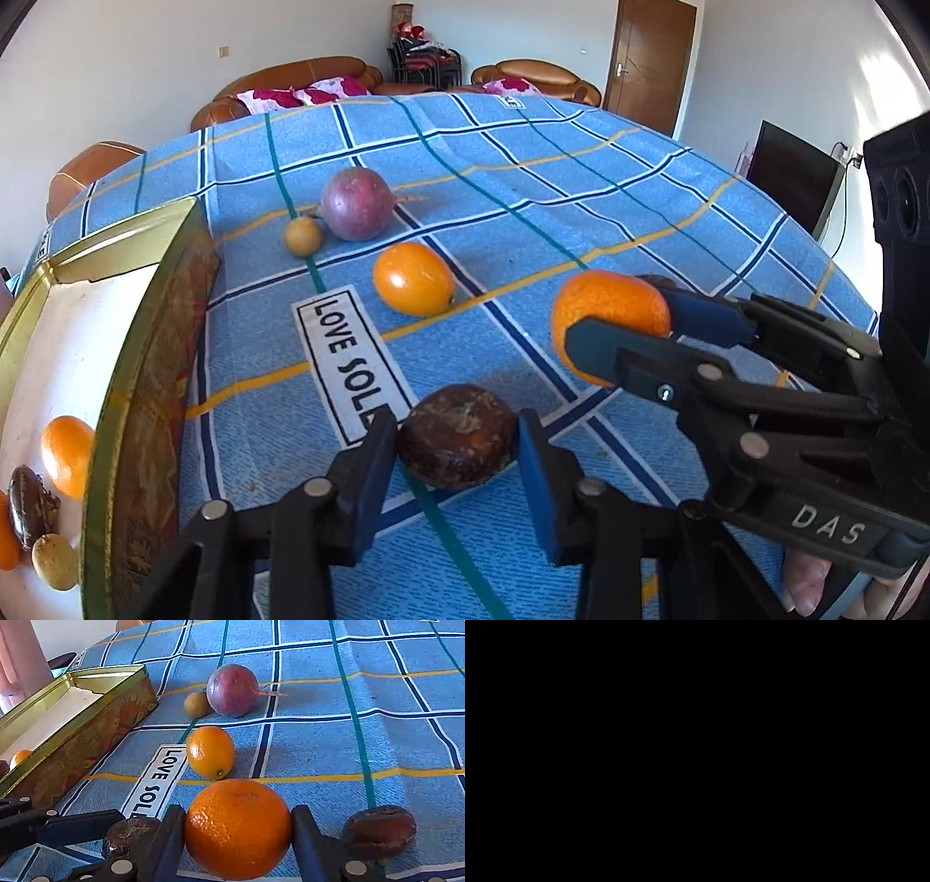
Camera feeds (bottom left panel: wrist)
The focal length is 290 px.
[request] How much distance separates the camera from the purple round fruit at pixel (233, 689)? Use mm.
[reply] 254 millimeters
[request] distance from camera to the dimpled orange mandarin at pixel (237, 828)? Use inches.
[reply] 3.9 inches
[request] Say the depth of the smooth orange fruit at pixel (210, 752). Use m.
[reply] 0.196 meters
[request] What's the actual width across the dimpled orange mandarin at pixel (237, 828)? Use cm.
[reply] 4.2 centimeters
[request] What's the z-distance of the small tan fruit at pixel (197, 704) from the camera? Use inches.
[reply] 11.1 inches
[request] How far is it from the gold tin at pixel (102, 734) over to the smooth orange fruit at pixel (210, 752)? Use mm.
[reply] 134 millimeters
